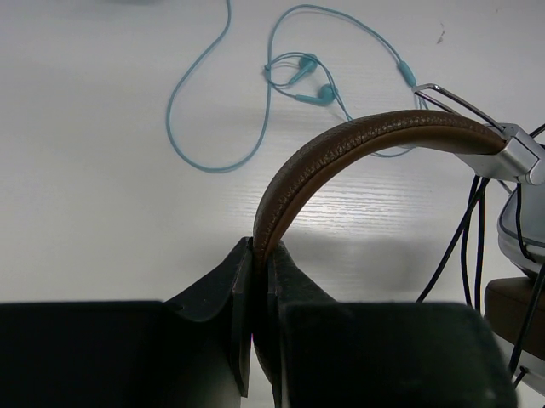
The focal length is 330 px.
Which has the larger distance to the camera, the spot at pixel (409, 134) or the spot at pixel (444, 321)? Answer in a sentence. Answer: Of the two, the spot at pixel (409, 134) and the spot at pixel (444, 321), the farther is the spot at pixel (409, 134).
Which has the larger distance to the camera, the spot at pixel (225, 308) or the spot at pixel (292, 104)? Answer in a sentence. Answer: Of the two, the spot at pixel (225, 308) and the spot at pixel (292, 104), the farther is the spot at pixel (292, 104).
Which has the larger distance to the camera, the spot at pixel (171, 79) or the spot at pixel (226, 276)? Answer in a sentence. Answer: Of the two, the spot at pixel (171, 79) and the spot at pixel (226, 276), the farther is the spot at pixel (171, 79).
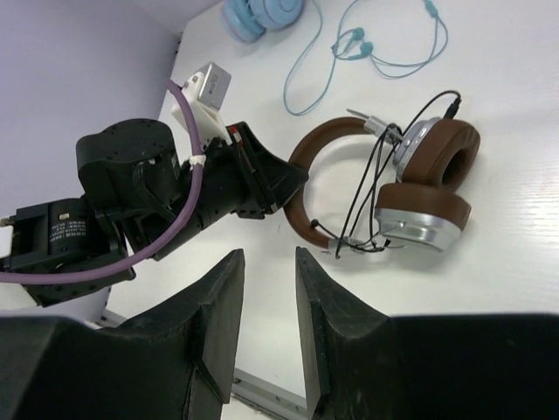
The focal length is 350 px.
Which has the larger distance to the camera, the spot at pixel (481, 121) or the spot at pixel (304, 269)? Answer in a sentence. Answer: Of the two, the spot at pixel (481, 121) and the spot at pixel (304, 269), the farther is the spot at pixel (481, 121).
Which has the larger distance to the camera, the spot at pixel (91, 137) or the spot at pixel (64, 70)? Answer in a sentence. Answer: Of the two, the spot at pixel (91, 137) and the spot at pixel (64, 70), the farther is the spot at pixel (64, 70).
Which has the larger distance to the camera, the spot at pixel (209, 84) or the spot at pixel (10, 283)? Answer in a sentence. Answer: Of the two, the spot at pixel (209, 84) and the spot at pixel (10, 283), the farther is the spot at pixel (209, 84).
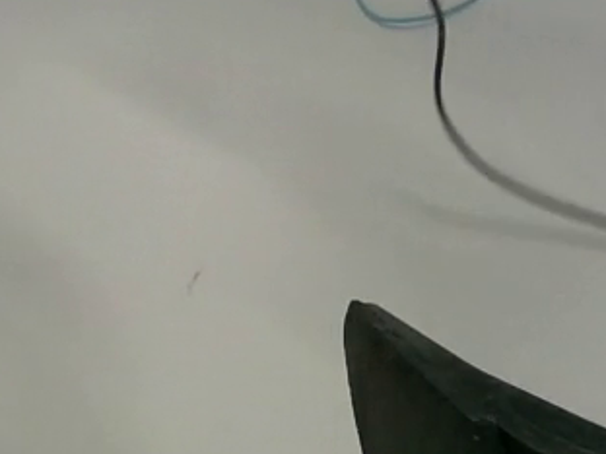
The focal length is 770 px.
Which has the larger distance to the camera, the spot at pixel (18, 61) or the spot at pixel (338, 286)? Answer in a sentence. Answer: Of the two, the spot at pixel (18, 61) and the spot at pixel (338, 286), the farther is the spot at pixel (18, 61).
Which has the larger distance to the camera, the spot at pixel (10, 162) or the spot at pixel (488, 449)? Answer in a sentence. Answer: Of the two, the spot at pixel (10, 162) and the spot at pixel (488, 449), the farther is the spot at pixel (10, 162).
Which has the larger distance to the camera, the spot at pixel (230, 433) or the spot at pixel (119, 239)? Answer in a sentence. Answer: Of the two, the spot at pixel (230, 433) and the spot at pixel (119, 239), the farther is the spot at pixel (119, 239).
